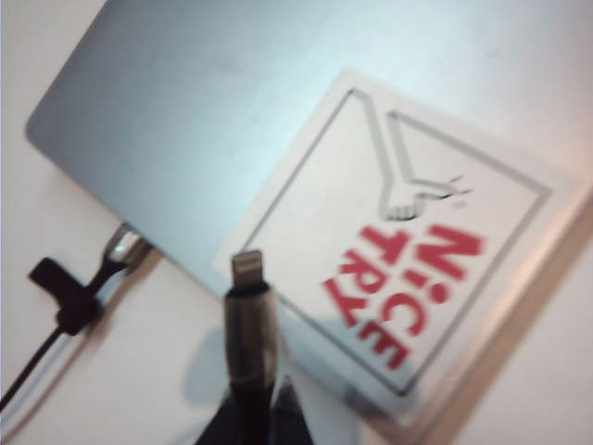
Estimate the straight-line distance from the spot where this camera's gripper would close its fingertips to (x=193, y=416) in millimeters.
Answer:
95

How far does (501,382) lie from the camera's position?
5.59 inches

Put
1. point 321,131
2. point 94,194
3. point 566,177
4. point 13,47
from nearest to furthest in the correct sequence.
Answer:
point 566,177 < point 321,131 < point 94,194 < point 13,47

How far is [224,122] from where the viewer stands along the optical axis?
17.3 centimetres

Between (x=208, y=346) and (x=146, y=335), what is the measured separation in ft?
0.103

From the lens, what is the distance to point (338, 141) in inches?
6.12

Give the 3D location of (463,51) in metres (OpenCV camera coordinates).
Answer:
(0.056, -0.060, 0.148)

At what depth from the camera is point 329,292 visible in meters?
0.145

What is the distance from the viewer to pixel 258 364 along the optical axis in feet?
0.256

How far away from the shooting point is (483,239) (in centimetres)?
13.4

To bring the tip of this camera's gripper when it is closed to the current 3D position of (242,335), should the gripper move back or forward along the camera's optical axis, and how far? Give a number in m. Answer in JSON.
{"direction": "back", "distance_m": 0.019}

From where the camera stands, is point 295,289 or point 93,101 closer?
point 295,289

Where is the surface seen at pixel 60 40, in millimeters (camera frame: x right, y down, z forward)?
(-142, -106, 245)

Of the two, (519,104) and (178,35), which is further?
(178,35)

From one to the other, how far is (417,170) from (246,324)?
0.092 metres

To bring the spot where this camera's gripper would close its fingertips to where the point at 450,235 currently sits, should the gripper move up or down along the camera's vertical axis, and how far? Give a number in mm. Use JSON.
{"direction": "up", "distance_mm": 34}

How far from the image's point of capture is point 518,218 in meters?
0.132

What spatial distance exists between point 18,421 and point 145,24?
196 millimetres

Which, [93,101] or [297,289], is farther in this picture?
[93,101]

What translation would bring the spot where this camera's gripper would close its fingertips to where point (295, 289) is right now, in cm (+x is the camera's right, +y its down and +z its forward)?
(0.6, -1.4, 5.4)

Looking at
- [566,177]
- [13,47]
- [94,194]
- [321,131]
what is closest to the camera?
[566,177]

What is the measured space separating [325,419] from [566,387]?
0.082 metres

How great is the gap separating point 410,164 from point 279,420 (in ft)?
0.316

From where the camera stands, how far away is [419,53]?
152 millimetres

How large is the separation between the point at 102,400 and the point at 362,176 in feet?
0.491

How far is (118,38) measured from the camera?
20.1cm

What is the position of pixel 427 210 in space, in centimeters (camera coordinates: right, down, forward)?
(4.1, -0.4, 14.1)
